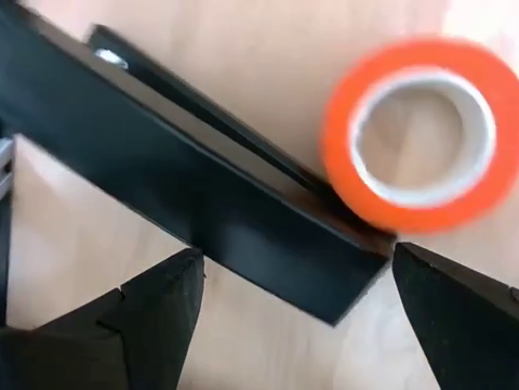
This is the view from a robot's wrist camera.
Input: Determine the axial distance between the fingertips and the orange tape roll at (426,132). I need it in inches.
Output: approximately 1.4 inches
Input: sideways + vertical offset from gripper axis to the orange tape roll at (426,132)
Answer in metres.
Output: right by 0.050 metres, up by 0.033 metres
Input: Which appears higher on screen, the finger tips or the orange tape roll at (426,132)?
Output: the orange tape roll at (426,132)
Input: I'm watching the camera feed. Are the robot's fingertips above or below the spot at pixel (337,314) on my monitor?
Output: above
